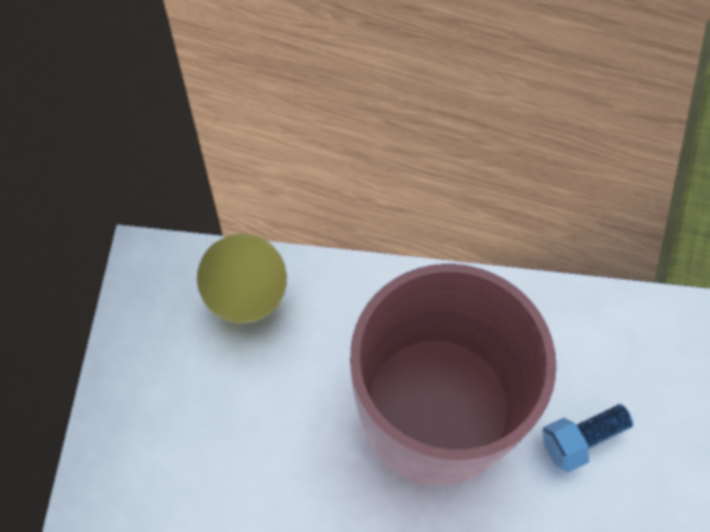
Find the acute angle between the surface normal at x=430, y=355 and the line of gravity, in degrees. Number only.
0
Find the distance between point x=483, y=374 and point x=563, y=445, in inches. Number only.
2
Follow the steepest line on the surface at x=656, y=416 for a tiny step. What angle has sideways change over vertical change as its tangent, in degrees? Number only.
90
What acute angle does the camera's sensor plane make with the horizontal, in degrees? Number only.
24
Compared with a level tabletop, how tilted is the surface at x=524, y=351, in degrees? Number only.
86
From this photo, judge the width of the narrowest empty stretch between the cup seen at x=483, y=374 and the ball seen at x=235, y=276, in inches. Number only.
2
